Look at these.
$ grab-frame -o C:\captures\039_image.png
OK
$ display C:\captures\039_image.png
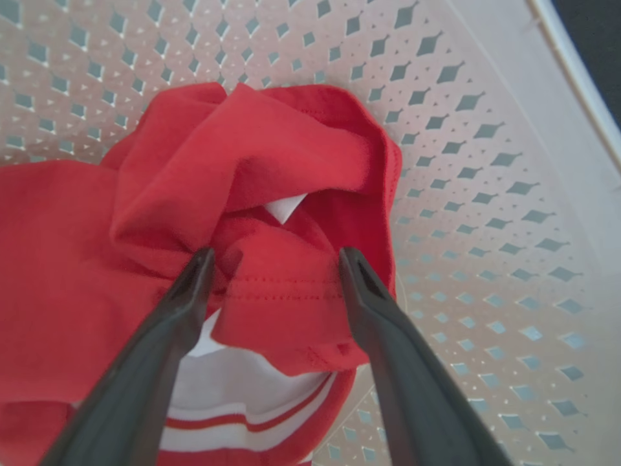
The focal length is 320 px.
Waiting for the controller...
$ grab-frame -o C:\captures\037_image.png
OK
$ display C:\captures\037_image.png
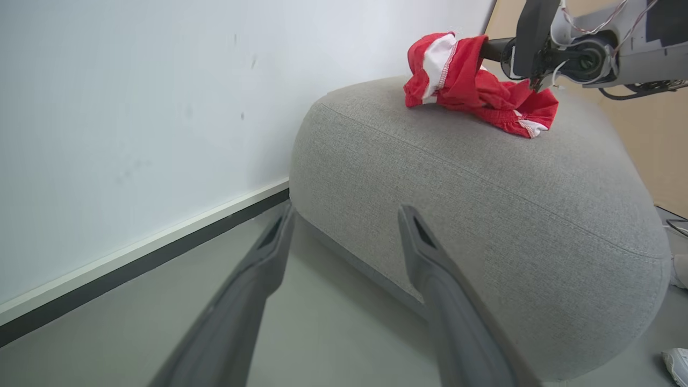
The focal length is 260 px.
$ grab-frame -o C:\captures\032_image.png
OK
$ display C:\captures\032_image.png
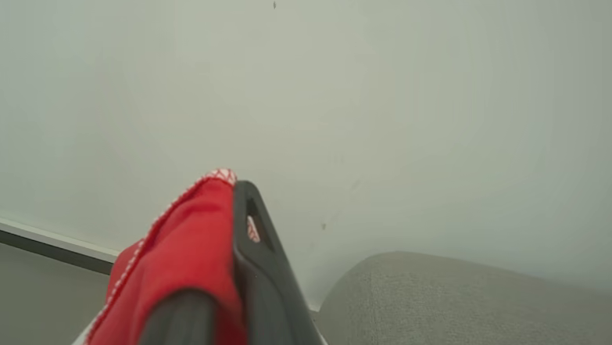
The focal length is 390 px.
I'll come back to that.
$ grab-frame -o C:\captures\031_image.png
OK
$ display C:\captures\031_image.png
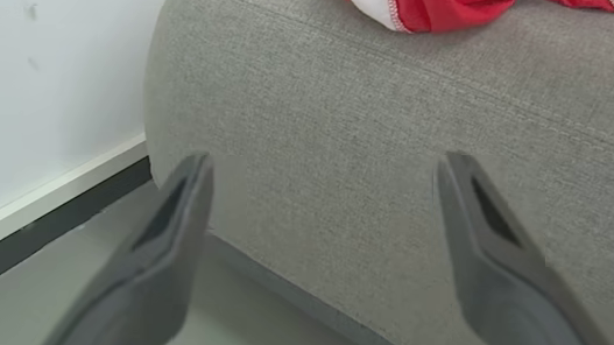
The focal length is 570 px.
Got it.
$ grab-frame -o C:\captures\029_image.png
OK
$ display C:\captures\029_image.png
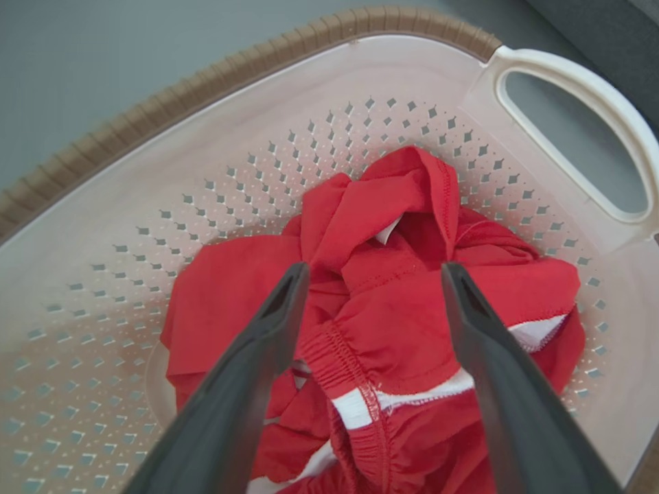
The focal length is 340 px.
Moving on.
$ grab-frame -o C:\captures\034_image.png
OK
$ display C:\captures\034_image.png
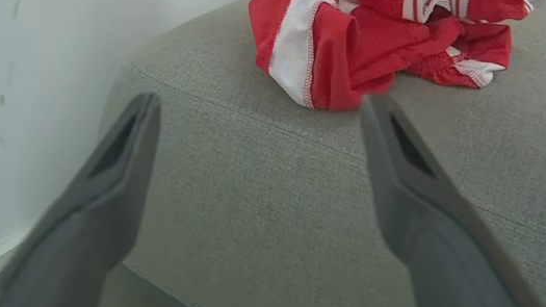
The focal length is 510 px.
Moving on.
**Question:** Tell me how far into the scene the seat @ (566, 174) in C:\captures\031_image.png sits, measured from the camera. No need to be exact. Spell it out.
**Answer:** thirty-two centimetres

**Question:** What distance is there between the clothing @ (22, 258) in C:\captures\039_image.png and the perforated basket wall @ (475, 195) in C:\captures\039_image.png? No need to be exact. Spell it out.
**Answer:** eighteen centimetres

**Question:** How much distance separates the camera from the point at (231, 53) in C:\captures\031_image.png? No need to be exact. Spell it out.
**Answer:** forty-one centimetres

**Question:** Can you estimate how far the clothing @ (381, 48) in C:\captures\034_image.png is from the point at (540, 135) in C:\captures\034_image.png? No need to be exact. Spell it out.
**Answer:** fourteen centimetres

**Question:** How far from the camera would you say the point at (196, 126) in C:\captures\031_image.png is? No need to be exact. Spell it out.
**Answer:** forty-five centimetres

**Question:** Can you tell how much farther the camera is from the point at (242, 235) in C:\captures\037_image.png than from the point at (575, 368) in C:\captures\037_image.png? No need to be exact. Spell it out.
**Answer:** twenty-six centimetres

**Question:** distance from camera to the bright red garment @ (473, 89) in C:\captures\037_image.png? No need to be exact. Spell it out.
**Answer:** thirty-two centimetres

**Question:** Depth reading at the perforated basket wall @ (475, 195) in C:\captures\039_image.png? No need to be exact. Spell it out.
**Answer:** fourteen centimetres

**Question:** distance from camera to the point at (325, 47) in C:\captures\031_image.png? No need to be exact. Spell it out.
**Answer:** thirty-eight centimetres

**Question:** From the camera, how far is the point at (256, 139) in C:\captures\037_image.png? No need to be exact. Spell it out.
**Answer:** fifty-three centimetres

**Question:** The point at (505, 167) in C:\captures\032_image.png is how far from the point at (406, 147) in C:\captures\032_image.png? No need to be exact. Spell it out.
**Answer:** fourteen centimetres

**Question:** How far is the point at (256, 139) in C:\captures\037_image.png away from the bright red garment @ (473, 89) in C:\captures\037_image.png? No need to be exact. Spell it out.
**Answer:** forty centimetres

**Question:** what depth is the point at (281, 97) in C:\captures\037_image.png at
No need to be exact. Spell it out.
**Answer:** fifty-three centimetres

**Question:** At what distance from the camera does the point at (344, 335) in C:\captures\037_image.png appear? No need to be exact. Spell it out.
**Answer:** forty-five centimetres

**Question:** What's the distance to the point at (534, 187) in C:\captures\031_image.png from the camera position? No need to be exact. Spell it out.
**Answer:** thirty-three centimetres

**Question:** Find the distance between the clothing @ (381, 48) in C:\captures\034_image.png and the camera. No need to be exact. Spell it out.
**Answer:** forty-one centimetres

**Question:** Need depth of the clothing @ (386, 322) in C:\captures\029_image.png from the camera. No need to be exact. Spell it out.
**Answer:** fifteen centimetres

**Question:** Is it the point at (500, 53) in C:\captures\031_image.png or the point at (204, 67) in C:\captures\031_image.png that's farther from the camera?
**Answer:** the point at (204, 67) in C:\captures\031_image.png

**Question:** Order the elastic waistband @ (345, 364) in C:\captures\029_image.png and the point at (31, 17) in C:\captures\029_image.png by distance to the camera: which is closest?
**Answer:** the elastic waistband @ (345, 364) in C:\captures\029_image.png

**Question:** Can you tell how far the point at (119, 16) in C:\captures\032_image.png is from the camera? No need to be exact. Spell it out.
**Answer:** fifty-five centimetres

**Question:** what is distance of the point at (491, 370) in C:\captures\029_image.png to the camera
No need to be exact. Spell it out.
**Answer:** eight centimetres

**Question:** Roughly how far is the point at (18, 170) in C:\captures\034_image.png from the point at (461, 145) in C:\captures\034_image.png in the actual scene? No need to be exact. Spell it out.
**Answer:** forty-seven centimetres

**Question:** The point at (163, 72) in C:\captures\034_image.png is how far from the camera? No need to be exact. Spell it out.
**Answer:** forty-six centimetres

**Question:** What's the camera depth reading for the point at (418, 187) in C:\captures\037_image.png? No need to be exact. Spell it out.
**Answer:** thirty-four centimetres

